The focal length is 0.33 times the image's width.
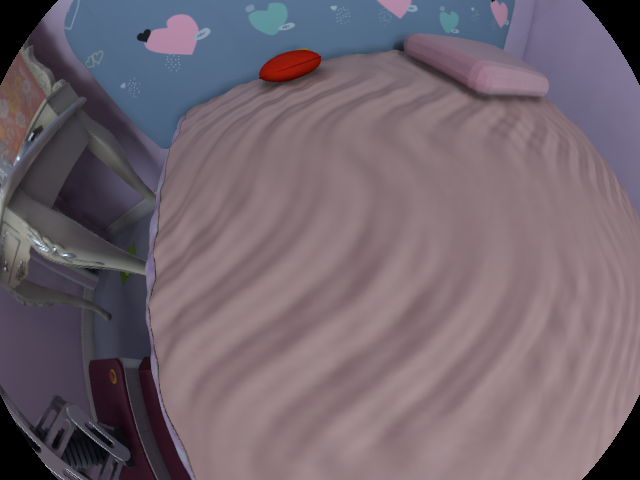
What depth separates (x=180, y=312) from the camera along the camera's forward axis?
0.245m

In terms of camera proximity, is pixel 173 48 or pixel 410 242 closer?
pixel 410 242

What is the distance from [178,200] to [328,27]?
0.693 metres

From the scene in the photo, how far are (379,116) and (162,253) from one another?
0.465 meters

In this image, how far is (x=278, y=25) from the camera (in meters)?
0.411

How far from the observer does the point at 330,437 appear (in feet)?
0.509

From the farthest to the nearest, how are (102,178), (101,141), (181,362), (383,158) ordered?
(102,178) > (101,141) > (383,158) > (181,362)

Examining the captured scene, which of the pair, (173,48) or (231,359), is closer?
(231,359)

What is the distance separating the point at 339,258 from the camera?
0.247 metres

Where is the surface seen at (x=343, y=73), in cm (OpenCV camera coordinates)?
(6.5, -46.4, 46.9)

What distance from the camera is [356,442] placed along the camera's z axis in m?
0.149

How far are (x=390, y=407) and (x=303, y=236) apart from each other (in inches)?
8.60

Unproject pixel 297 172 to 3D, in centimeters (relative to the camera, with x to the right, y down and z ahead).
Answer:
(-3.5, -10.4, 31.7)

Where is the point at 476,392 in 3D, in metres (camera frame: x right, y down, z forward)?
(0.168, 0.163, 0.144)

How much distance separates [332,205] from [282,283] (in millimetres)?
116

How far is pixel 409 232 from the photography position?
241 millimetres

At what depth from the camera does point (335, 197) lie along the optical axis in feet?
0.917

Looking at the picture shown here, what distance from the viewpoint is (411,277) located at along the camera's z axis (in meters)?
0.221

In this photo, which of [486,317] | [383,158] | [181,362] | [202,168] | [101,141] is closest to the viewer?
[486,317]

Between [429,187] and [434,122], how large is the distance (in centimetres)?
18.4

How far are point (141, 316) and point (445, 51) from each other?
4.915 ft

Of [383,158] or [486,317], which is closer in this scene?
[486,317]

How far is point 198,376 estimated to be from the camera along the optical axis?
0.668 ft
